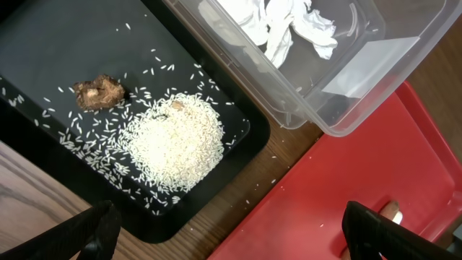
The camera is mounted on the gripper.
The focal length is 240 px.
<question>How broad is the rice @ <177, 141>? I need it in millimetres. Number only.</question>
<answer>109</answer>
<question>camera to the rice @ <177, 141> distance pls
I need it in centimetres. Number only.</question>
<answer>27.1</answer>
